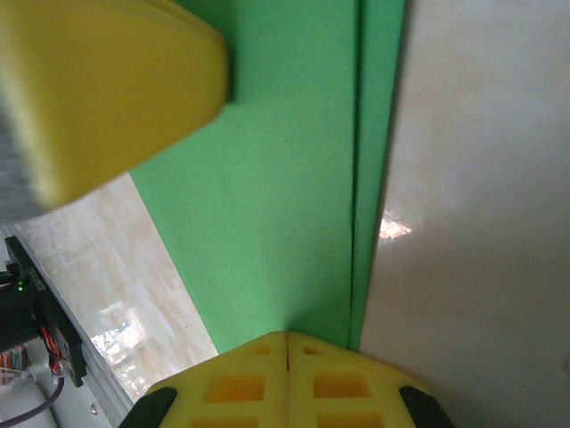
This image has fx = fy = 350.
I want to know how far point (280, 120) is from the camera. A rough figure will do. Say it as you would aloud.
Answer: seven centimetres
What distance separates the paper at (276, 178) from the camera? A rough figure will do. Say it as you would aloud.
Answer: eight centimetres
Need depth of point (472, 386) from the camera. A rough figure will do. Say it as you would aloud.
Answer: six centimetres
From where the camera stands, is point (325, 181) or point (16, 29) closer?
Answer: point (16, 29)
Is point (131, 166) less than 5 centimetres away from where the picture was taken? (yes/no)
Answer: no
